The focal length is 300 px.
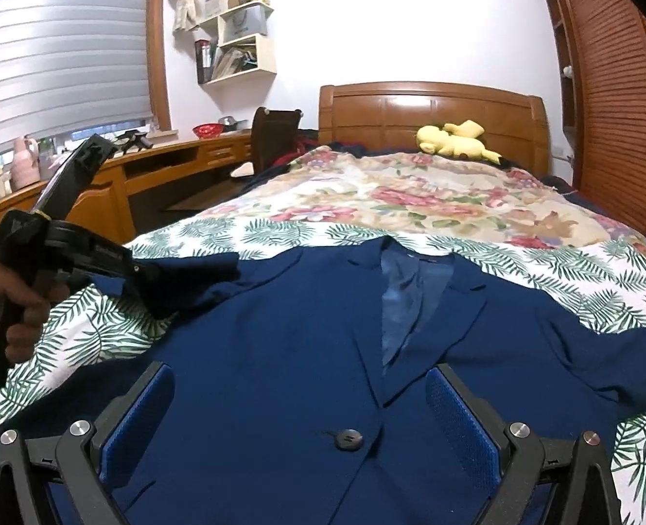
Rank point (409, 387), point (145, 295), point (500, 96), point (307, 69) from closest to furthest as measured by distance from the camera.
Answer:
point (409, 387), point (145, 295), point (500, 96), point (307, 69)

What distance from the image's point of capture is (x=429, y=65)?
5.010 feet

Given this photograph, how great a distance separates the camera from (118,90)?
130.7cm

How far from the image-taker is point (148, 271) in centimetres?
26.7

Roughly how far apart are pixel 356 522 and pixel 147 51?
7.719 ft

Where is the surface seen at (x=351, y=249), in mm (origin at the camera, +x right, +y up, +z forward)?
(48, 23, 505)

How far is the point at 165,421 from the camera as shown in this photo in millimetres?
186

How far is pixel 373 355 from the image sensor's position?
271mm

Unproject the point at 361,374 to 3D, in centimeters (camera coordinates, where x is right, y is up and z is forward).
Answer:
(3.5, -9.8, 25.0)

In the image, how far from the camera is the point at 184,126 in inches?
71.28

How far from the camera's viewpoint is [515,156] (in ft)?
4.734

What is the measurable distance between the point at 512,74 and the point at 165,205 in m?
2.255

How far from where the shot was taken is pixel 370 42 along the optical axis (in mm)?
1579

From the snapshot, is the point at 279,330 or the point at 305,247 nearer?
the point at 279,330

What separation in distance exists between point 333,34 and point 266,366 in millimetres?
2169

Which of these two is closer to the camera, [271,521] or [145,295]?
[271,521]

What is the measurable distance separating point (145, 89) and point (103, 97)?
33.7 cm

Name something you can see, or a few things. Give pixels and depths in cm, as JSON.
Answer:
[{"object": "palm-leaf sheet", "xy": [260, 236], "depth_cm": 62.8}, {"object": "yellow plush toy", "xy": [455, 141], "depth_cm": 143.2}, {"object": "floral quilt", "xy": [430, 200], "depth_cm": 89.4}, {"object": "curved wooden desk", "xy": [105, 190], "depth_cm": 98.2}, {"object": "wooden headboard", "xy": [430, 112], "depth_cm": 157.1}, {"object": "button", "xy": [348, 438], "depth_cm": 17.6}]
